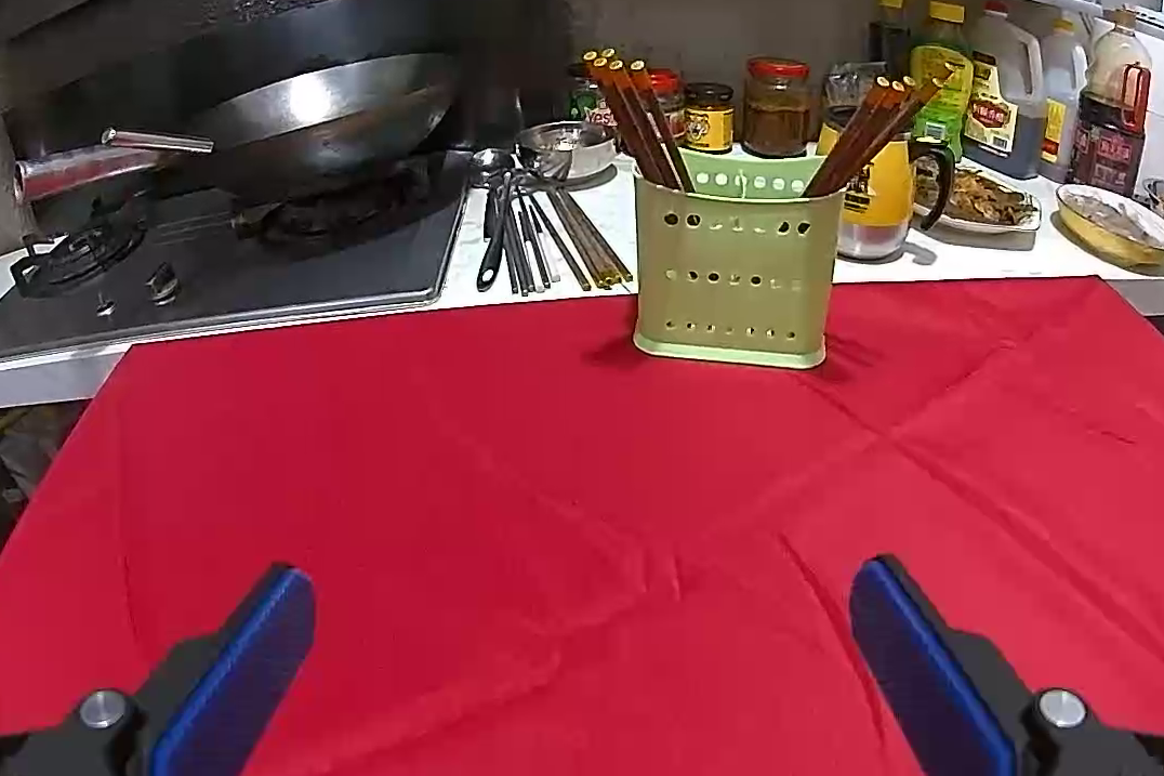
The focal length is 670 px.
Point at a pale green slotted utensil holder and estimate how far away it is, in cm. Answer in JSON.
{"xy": [735, 260], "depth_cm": 42.2}
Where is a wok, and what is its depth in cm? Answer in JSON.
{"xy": [290, 137], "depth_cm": 52.8}
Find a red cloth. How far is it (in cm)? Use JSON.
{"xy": [584, 763], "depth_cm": 25.1}
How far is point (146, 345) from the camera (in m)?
0.536
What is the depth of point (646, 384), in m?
0.455
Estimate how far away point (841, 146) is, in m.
0.337
